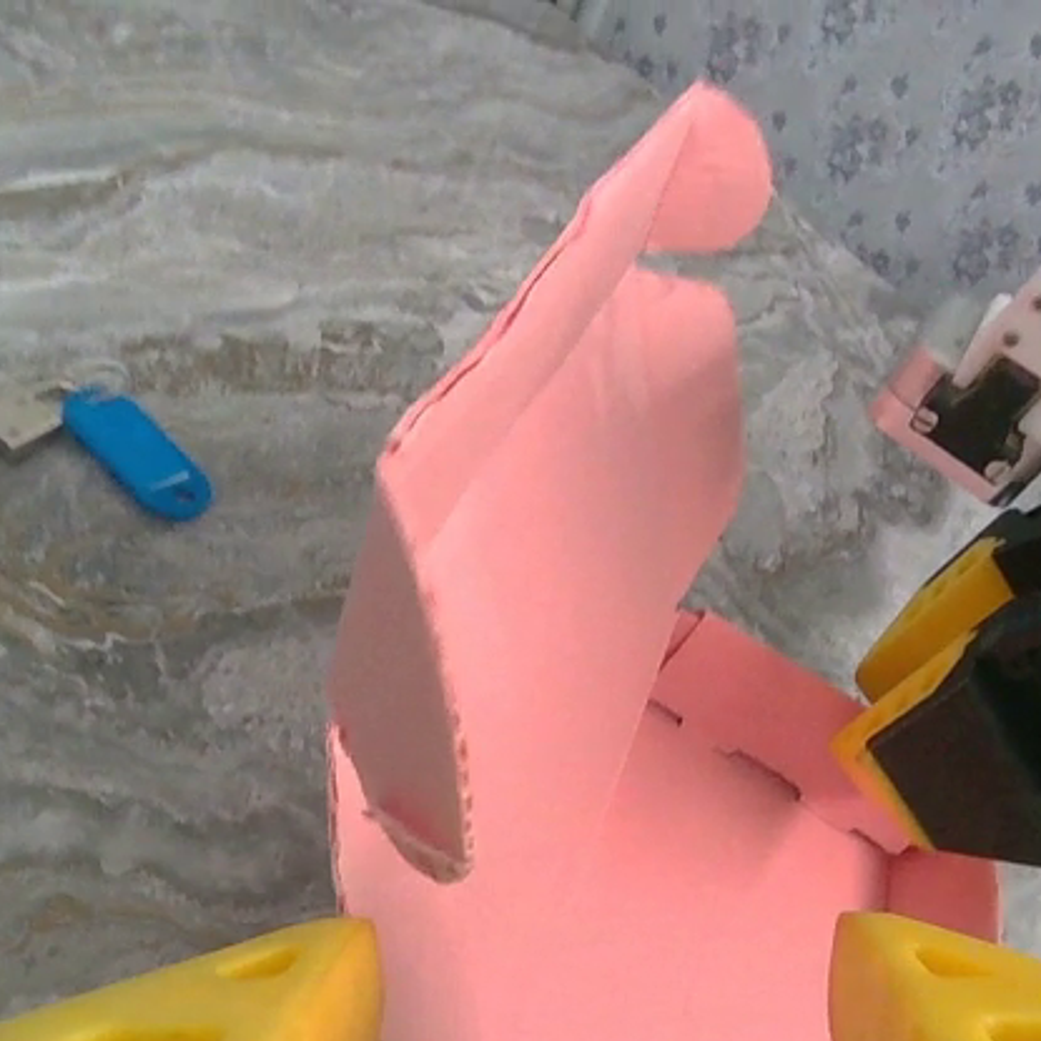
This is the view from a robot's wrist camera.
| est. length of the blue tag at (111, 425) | 1.9 in |
